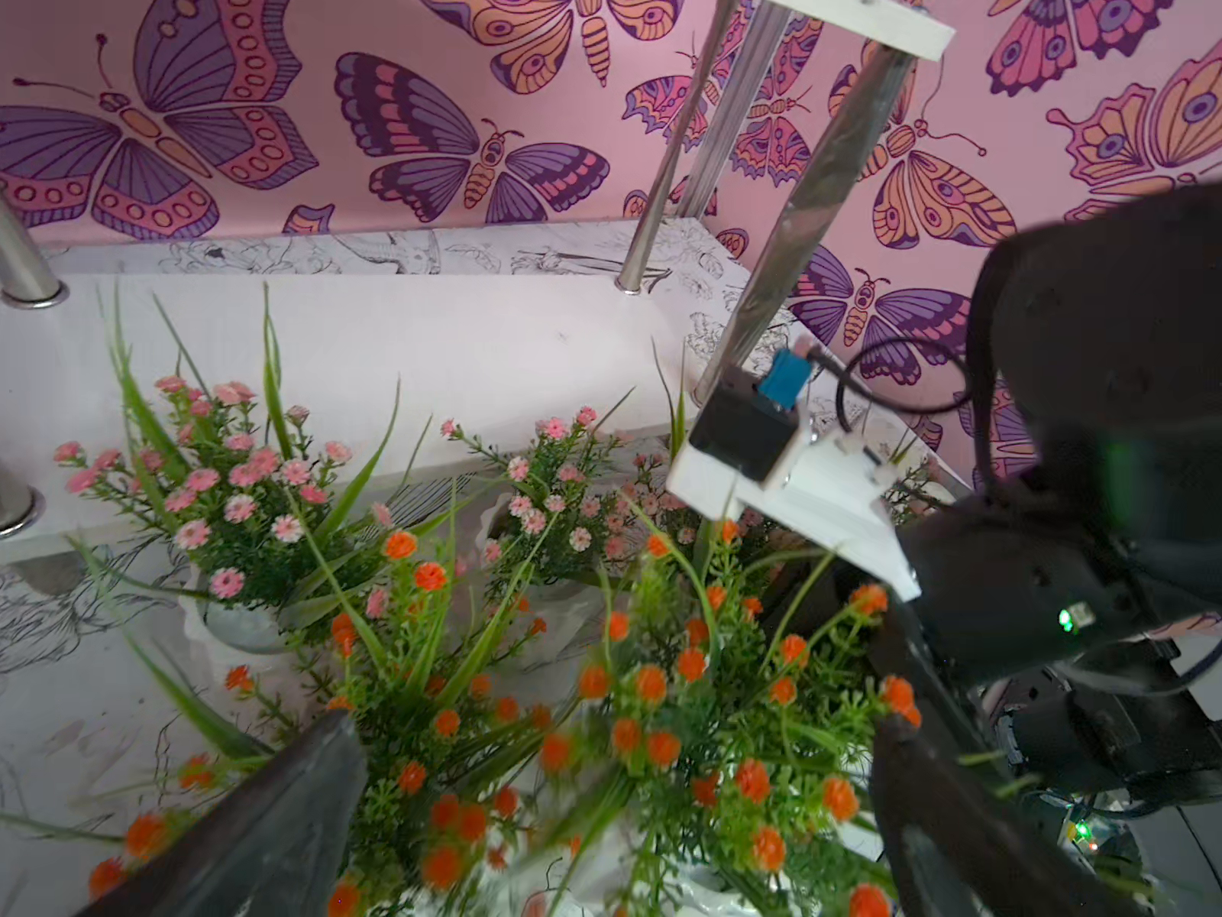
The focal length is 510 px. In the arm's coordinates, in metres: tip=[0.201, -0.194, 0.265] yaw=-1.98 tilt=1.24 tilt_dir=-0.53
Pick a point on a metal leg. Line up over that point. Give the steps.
Metal leg: pixel (848, 141)
Where the gripper would land: (481, 871)
Error right in the image ≈ 0.140 m
Error up in the image ≈ 0.320 m
Image right, in the arm's axes = (cos(yaw), sin(yaw)) = (cos(-1.98), sin(-1.98)) = (-0.398, -0.917)
Image up, in the arm's axes = (-sin(yaw), cos(yaw)) = (0.917, -0.398)
Move = error right · image right + error up · image up = 0.140 · (-0.398, -0.917) + 0.320 · (0.917, -0.398) = (0.238, -0.256) m
New position = tip + move = (0.201, -0.194) + (0.238, -0.256) = (0.439, -0.450) m
Length of the move = √(0.238² + (-0.256)²) = 0.350 m
Lined up before the move (within 0.02 m)? 0.350 ≥ 0.02, so no
